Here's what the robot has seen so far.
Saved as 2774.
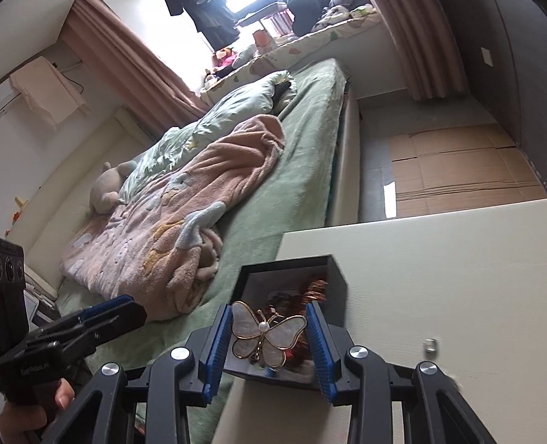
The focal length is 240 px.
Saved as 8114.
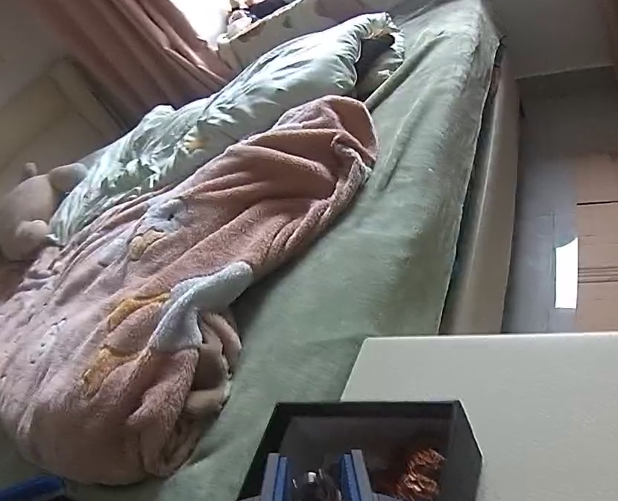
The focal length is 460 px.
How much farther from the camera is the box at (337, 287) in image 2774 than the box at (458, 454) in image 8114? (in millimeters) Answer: 30 mm
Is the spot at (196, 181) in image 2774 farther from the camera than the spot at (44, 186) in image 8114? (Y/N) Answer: N
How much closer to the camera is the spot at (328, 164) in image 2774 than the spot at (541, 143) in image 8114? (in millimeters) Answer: 673 mm
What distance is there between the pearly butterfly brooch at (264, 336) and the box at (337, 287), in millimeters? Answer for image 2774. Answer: 115 mm
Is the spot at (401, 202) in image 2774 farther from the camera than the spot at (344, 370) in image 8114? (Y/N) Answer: Y
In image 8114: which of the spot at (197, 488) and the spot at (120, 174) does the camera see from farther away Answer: the spot at (120, 174)
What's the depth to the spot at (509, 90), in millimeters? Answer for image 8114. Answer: 1201 mm
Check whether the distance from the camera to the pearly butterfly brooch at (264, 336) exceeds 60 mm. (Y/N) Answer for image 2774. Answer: Y
